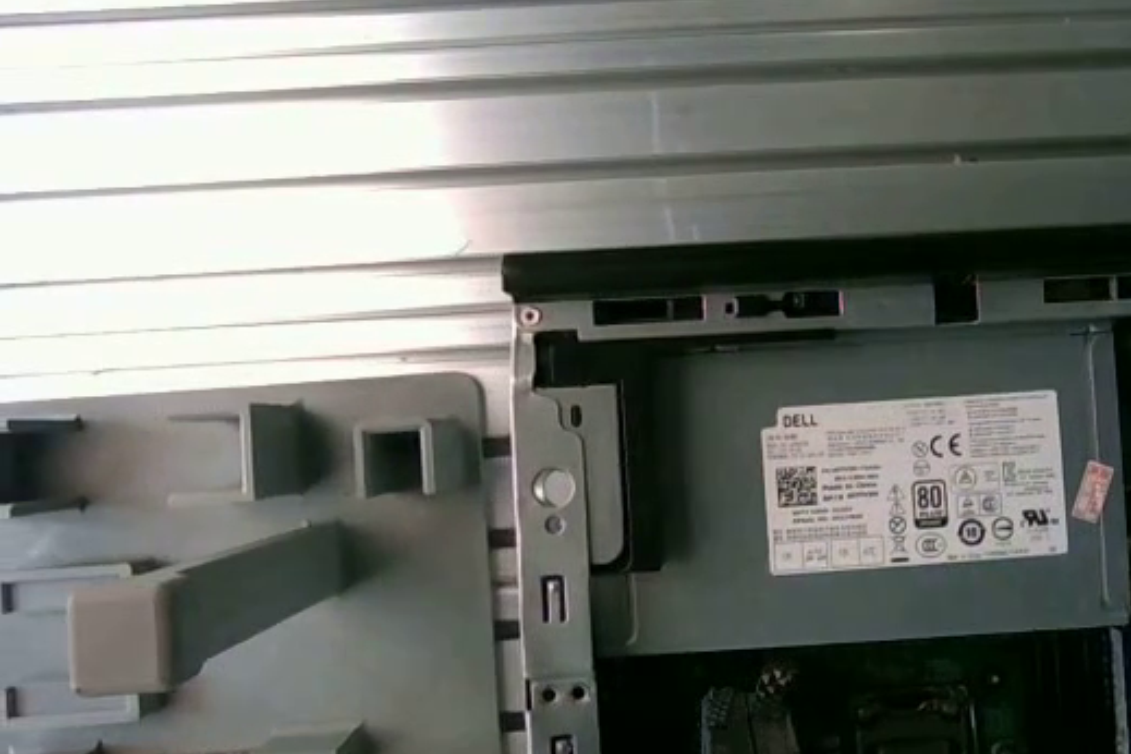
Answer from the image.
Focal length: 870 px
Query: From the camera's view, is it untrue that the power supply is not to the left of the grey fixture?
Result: no
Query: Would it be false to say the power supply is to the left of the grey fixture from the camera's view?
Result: yes
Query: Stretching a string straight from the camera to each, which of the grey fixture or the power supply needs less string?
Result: the power supply
